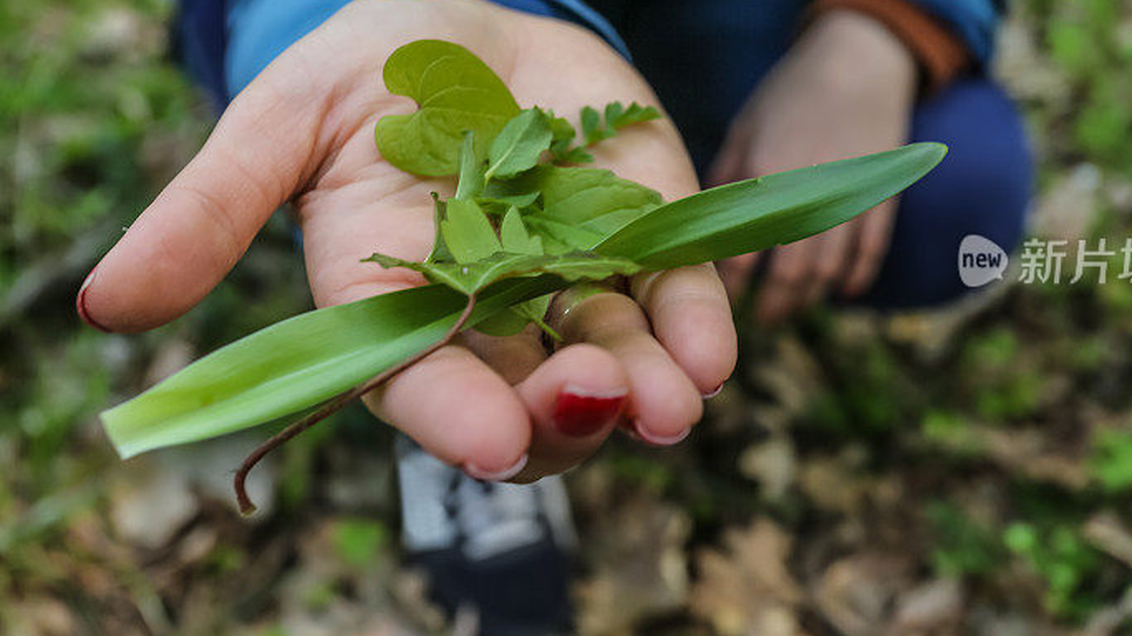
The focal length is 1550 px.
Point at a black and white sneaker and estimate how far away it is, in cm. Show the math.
Position in the image: (489, 550)
Endpoints: (396, 439), (559, 635)
Apparent size = sqrt((559 - 396)^2 + (635 - 439)^2) = 255 px
Actual size ≈ 14.0 cm
Depth = focal length * actual size / apparent size = 1550 * 14.0 / 255 = 85.1 cm
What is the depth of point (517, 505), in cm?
87.6
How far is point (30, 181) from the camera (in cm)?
98.1
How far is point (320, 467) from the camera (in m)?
0.899
